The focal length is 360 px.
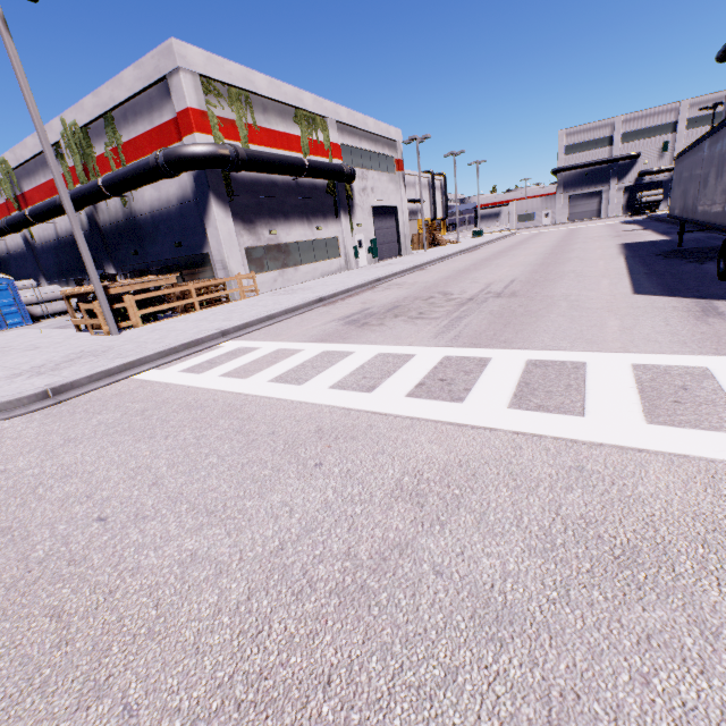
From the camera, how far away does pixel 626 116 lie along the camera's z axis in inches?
2263

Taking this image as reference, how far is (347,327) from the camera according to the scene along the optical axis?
10109 millimetres

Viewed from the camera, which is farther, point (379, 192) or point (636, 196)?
point (636, 196)

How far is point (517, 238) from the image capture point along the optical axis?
1577 inches

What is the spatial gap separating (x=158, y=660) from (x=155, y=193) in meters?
22.5

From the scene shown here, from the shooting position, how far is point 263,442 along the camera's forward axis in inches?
180

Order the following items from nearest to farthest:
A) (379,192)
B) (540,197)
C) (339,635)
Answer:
(339,635)
(379,192)
(540,197)

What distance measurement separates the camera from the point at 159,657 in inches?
87.8

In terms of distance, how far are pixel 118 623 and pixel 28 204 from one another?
35.9 meters

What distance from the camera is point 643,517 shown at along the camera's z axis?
2.73 metres

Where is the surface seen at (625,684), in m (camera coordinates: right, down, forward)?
(1.30, 1.59, 1.80)

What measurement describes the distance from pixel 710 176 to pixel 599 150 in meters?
64.6

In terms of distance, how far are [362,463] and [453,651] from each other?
1983 millimetres

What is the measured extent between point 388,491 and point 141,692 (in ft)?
6.93

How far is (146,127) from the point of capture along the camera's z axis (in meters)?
18.0

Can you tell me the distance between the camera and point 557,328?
24.4 feet

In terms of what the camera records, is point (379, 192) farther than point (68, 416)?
Yes

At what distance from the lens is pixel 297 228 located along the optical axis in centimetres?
2266

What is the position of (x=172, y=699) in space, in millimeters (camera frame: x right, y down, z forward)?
(-1050, 1859, 2006)

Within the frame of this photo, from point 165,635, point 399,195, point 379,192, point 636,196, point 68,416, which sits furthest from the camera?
point 636,196

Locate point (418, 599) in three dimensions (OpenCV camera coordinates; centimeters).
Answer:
(36, 154, 236)

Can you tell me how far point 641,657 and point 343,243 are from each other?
2726 cm
